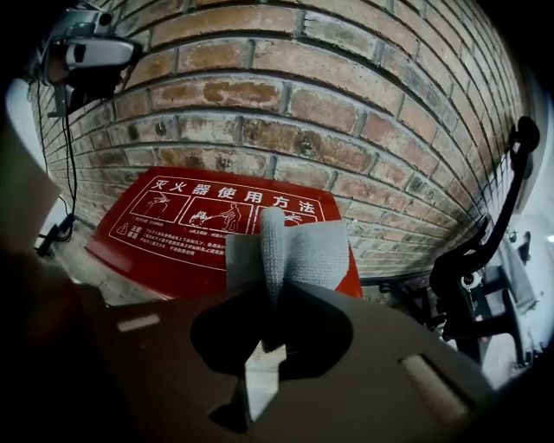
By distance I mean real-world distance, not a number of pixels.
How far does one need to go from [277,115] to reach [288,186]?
11.5 cm

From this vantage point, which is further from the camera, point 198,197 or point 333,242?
point 198,197

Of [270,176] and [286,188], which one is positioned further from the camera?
[270,176]

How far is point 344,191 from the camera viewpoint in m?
0.26

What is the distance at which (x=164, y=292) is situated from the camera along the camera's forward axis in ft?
0.28

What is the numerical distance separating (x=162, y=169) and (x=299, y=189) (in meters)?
0.26

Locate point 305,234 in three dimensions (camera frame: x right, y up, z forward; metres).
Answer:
(0.025, -0.015, 0.117)

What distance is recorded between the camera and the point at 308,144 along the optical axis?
198 mm

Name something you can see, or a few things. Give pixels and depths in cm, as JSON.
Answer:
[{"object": "box", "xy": [172, 233], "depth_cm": 12.3}, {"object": "cloth", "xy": [298, 252], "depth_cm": 11.0}]

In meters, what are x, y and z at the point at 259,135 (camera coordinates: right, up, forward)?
(-0.029, 0.134, 0.190)

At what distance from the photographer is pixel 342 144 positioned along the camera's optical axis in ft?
0.63

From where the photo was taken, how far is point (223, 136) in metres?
0.19

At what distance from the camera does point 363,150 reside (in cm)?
19.3

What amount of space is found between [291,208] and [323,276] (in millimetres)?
101

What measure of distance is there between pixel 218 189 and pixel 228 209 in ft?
0.15

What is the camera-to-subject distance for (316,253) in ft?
0.37

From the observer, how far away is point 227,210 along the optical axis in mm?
157

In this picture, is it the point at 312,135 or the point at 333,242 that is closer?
the point at 333,242
